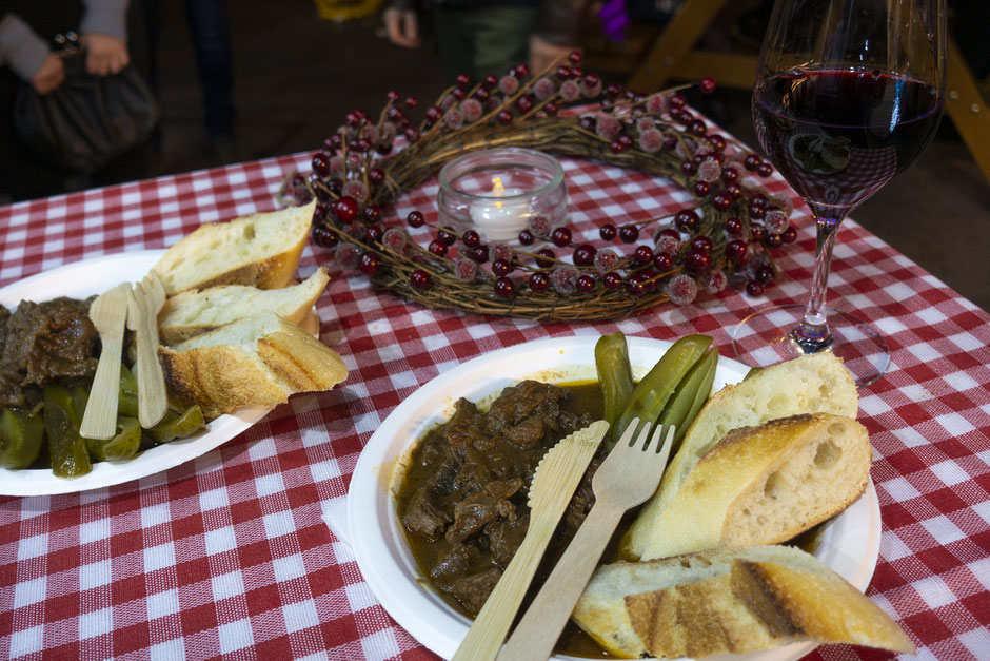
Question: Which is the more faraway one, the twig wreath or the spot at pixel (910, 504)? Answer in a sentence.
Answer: Between the twig wreath and the spot at pixel (910, 504), the one lying at greater depth is the twig wreath.

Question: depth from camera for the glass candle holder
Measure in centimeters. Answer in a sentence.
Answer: The camera's distance to the glass candle holder comes out to 69.4 centimeters.

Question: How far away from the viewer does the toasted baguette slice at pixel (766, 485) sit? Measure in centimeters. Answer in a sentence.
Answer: The toasted baguette slice at pixel (766, 485) has a depth from the camera of 43.7 centimeters.

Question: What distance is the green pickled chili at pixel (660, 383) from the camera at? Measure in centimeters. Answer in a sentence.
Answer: The camera sees the green pickled chili at pixel (660, 383) at a depth of 51.2 centimeters.

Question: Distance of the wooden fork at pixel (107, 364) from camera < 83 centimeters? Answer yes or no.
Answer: Yes.

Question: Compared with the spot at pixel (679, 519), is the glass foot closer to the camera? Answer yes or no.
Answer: No.

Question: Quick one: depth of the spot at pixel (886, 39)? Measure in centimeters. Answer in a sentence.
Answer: In camera coordinates, the spot at pixel (886, 39) has a depth of 49.4 centimeters.

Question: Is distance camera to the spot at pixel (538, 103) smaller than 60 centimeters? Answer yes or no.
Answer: No.

